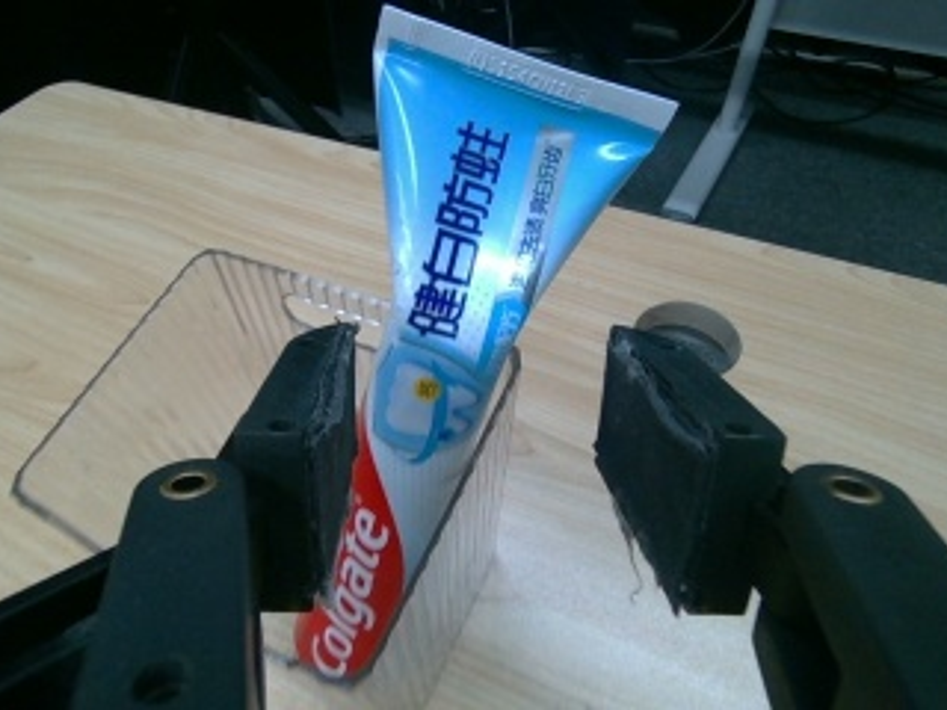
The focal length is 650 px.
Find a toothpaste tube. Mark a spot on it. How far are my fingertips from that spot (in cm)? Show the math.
Where the fingertips would meet: pixel (478, 392), depth ≈ 11.2 cm
Toothpaste tube: pixel (519, 140), depth ≈ 12.7 cm
Forward = object depth - fingertip depth = 12.7 - 11.2 = 1.5 cm
Right of the fingertips ≈ 0.9 cm
Down from the fingertips ≈ -4.9 cm
Total distance = √(forward² + right² + down²) = √(1.5² + 0.9² + (-4.9)²) = 5.2 cm
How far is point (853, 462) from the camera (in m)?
0.26
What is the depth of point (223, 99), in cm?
146.3
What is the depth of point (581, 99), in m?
0.13
